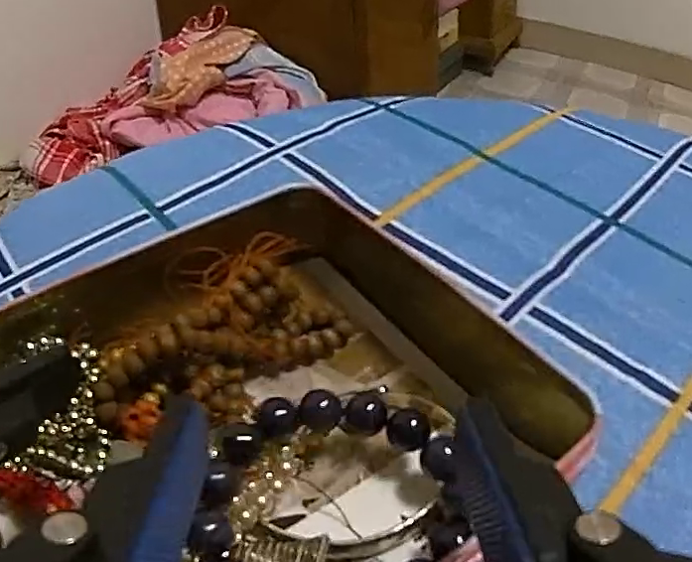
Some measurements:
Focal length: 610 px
From this vantage point, how far off is point column 464, row 77?
1. 1.9 meters 2. 2.7 meters
Answer: 1. 1.9 meters
What's the z-distance of point column 420, row 17 from the camera?
1. 0.1 meters 2. 1.2 meters 3. 0.6 meters 4. 0.3 meters
Answer: 2. 1.2 meters
Depth estimate for point column 420, row 125, please.
1. 0.2 meters 2. 0.3 meters
Answer: 2. 0.3 meters
Depth reading at point column 441, row 70?
1. 3.3 meters 2. 1.7 meters 3. 6.4 meters 4. 12.3 meters
Answer: 2. 1.7 meters
Determine the additional camera distance of point column 681, row 122 over point column 116, row 482.
1. 2.6 meters 2. 1.6 meters 3. 0.9 meters
Answer: 2. 1.6 meters
Looking at this photo, what's the depth of point column 153, row 342?
1. 0.1 meters 2. 0.2 meters 3. 0.5 meters 4. 0.3 meters
Answer: 2. 0.2 meters
What is the Euclidean distance between point column 420, row 17 and point column 420, row 125?
1. 1.0 meters 2. 0.5 meters 3. 1.9 meters
Answer: 1. 1.0 meters
